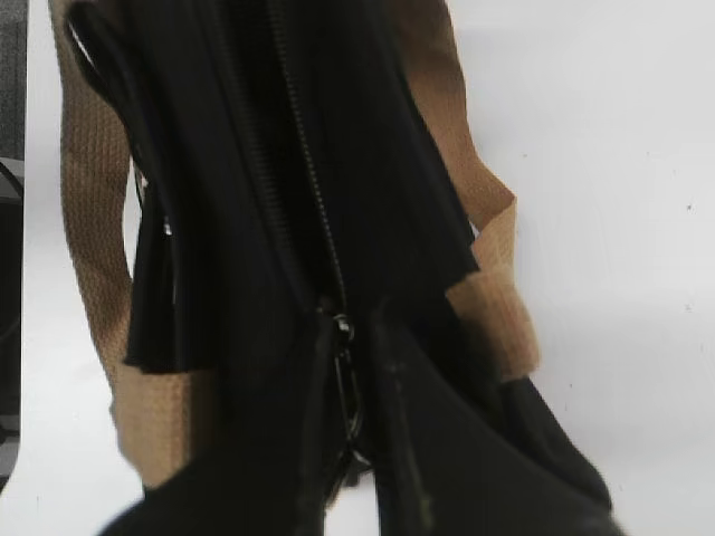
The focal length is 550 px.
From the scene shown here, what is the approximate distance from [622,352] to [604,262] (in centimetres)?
5.1

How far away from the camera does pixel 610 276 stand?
314 mm

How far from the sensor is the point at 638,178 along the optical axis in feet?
1.06

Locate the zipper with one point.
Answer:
[307, 190]

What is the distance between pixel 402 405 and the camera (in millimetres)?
83

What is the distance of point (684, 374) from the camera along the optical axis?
30.1cm

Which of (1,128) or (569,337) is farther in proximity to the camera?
(1,128)

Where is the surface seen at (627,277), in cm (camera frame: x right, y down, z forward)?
(15.2, 1.7, 31.3)

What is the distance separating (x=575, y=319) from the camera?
31.1 centimetres

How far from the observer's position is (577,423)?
30.0 cm

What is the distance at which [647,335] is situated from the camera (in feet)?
1.00

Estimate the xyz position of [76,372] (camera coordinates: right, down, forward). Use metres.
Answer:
(-0.166, 0.073, 0.324)

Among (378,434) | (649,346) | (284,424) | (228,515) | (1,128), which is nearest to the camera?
(228,515)

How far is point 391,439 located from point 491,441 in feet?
0.05

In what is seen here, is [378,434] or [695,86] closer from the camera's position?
[378,434]

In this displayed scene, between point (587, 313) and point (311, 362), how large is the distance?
0.26 metres

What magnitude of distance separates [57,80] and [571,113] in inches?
12.99

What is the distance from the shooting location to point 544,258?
0.32m
